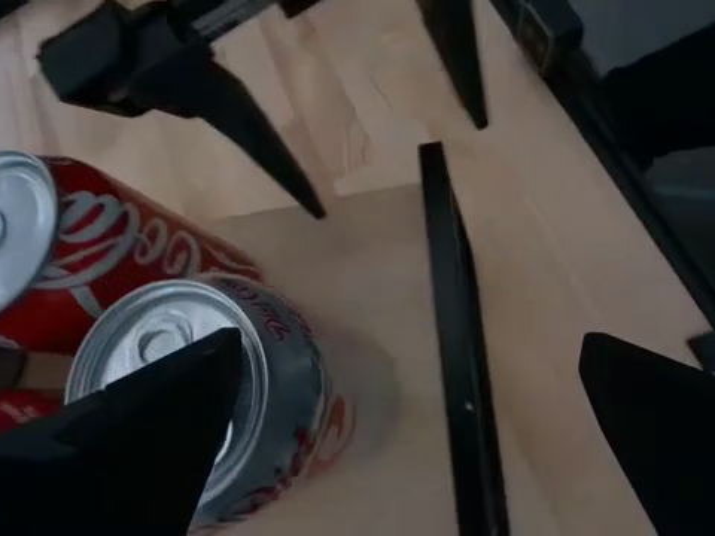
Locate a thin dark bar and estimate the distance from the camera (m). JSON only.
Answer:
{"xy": [452, 343], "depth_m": 0.184}

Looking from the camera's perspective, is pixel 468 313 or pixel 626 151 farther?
pixel 626 151

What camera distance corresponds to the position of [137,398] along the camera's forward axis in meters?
0.072

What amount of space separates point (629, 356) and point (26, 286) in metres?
0.147

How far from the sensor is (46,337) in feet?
0.467

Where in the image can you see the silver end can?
(288, 365)

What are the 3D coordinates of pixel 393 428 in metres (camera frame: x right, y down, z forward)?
(0.016, 0.072, 0.214)

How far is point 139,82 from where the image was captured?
0.531ft

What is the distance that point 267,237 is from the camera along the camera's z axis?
256 mm

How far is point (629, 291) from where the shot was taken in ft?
1.092

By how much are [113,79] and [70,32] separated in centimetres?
1.7

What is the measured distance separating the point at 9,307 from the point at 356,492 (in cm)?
15.2

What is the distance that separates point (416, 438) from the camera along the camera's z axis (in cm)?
21.1

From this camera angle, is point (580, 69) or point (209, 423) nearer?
point (209, 423)

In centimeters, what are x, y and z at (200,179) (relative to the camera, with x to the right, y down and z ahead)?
(-14.8, -8.3, 45.8)

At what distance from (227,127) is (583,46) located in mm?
301

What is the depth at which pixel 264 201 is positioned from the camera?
0.432 metres

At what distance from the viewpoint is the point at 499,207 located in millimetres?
373

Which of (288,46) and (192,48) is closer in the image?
(192,48)
